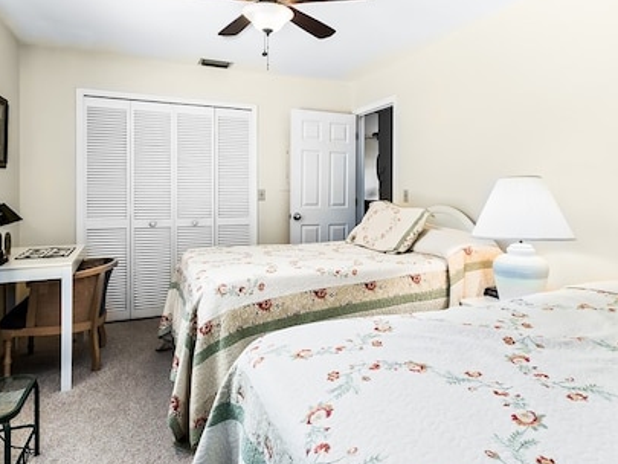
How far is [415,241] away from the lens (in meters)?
3.07

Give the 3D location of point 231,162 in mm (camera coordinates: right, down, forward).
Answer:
(-812, -748, 4399)

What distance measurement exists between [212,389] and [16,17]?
10.0ft

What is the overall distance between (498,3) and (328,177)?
244 cm

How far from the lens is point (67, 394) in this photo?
2.65 m

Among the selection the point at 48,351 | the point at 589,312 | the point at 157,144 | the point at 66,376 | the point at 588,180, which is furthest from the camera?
the point at 157,144

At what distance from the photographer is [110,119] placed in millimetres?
3952

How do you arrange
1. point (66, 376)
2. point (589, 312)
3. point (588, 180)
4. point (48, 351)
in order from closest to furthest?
point (589, 312), point (588, 180), point (66, 376), point (48, 351)

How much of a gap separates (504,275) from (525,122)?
1.07 metres

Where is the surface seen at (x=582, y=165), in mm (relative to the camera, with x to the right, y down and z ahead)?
(1553, -380, 2267)

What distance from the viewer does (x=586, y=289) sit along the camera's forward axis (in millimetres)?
1793

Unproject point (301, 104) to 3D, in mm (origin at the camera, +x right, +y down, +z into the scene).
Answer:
(-77, -1449, 4603)

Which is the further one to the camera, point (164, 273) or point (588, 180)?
point (164, 273)

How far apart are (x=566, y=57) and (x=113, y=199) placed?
385cm

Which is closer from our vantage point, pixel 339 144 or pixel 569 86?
pixel 569 86

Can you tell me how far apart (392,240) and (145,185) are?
8.19ft

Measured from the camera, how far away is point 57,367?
10.0 feet

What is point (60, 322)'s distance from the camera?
2.80 metres

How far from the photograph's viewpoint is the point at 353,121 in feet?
15.3

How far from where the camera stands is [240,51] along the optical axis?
145 inches

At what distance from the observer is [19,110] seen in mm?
3664

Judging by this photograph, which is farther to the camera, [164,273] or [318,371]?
[164,273]

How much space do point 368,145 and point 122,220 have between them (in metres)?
3.07
